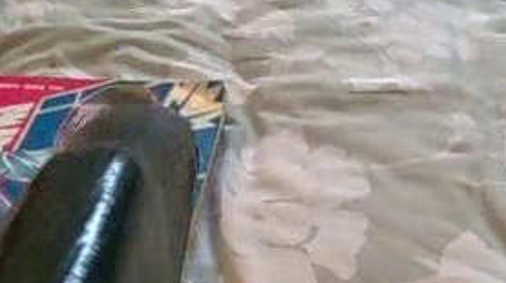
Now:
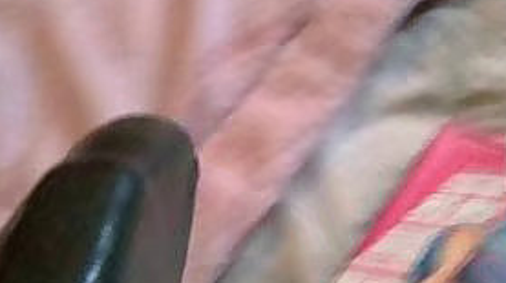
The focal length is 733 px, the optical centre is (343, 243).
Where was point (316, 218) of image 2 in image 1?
out of view
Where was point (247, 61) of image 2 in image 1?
out of view
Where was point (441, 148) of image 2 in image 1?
out of view
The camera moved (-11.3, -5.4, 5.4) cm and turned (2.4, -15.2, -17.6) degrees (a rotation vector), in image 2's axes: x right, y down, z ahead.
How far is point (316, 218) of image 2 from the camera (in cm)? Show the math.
Match in image 1: out of view, so can't triangulate
Depth ≈ 32.9 cm
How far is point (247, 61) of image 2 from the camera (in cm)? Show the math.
Match in image 1: out of view, so can't triangulate
Depth ≈ 36.5 cm
